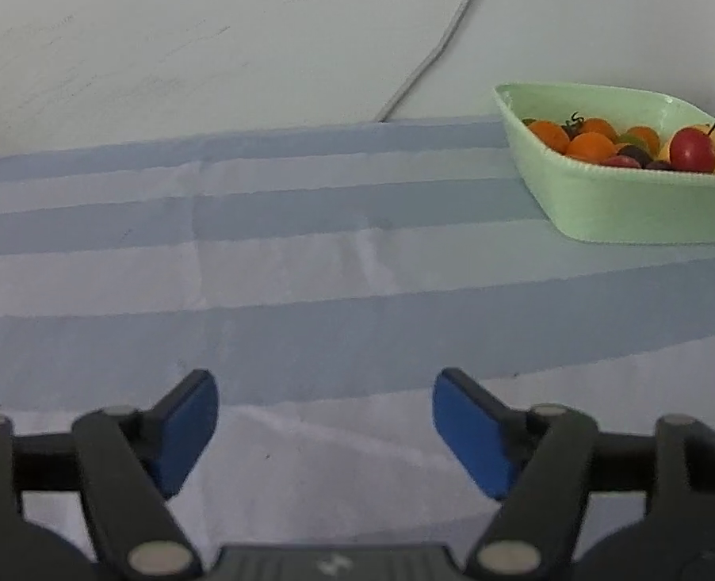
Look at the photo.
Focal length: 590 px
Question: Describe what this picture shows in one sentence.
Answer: A robot gripper with blue pads is held over a striped cloth, with a green container of colorful fruit off to one side.

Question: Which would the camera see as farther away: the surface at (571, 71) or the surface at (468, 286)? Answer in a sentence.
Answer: The surface at (571, 71) is further away.

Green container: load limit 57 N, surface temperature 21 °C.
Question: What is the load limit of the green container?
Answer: 57 N

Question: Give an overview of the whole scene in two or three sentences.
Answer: A surface covered with a blue-grey and pale striped cloth stands against a white wall, with a grey cable running down the wall. A light green container filled with orange, red and dark fruit sits at the right, partly cut off by the edge of the picture. The dark fingers of a gripper with blue pads reach in from the bottom.

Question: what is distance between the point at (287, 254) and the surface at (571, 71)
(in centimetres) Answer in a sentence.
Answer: It's about 36.2 cm.

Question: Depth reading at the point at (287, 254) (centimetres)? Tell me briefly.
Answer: Estimated at 30.7 cm.

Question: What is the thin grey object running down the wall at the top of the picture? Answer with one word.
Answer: Cable

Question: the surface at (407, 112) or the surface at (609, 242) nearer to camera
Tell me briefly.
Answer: The surface at (609, 242), by the look of it.

